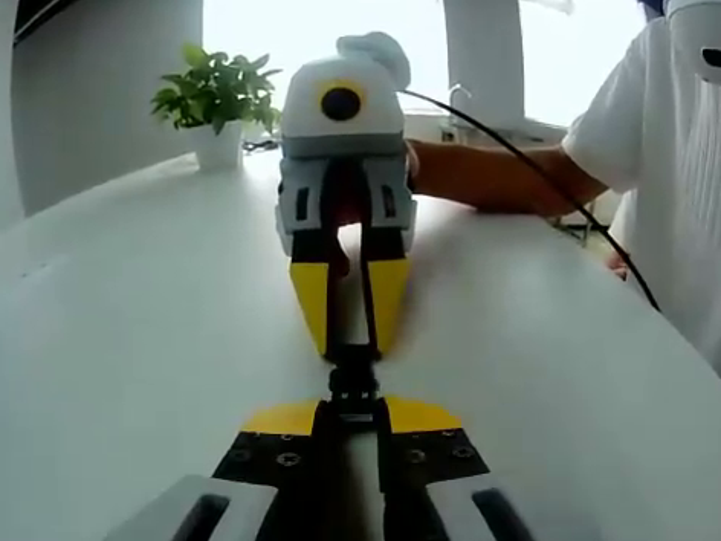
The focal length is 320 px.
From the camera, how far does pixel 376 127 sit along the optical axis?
18.2 cm

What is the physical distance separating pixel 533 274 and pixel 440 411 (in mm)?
172

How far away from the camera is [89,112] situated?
1.479 metres

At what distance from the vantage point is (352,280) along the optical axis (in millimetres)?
226

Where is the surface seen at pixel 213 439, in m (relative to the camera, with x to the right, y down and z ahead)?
(-0.058, 0.069, 0.109)

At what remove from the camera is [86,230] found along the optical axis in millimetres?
362

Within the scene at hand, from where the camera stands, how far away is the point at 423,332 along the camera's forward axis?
173mm

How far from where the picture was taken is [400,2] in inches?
65.67

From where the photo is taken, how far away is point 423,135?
2.100m

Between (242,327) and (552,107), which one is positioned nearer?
(242,327)

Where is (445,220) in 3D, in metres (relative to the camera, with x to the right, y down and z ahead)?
(0.091, -0.052, 0.337)

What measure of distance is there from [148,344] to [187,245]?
160 millimetres

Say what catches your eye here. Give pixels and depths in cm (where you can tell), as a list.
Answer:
- white table (67,370)
- black buckle (353,375): 13.9 cm

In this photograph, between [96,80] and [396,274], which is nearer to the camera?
[396,274]

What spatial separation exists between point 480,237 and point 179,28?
238.3 cm

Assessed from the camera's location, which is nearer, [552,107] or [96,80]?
[96,80]

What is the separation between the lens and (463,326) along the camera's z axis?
176 millimetres

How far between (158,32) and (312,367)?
2469 millimetres
